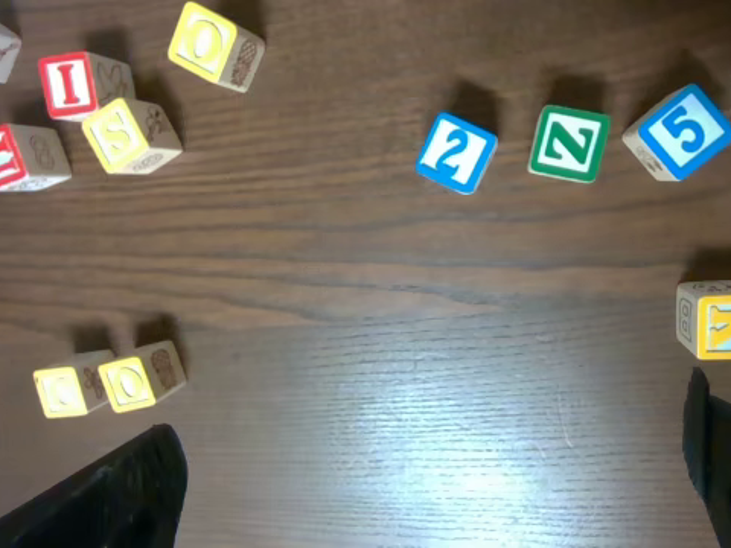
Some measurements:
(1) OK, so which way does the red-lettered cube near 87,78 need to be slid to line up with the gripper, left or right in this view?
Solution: right
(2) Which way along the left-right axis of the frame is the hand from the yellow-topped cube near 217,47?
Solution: right
